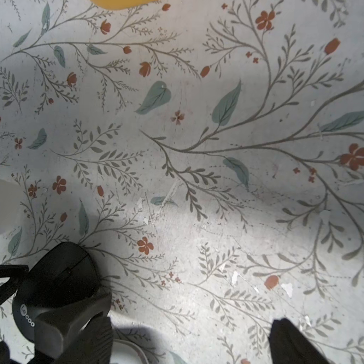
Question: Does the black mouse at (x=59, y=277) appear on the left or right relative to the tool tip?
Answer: left

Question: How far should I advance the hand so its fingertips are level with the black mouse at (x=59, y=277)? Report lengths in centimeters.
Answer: 8.7

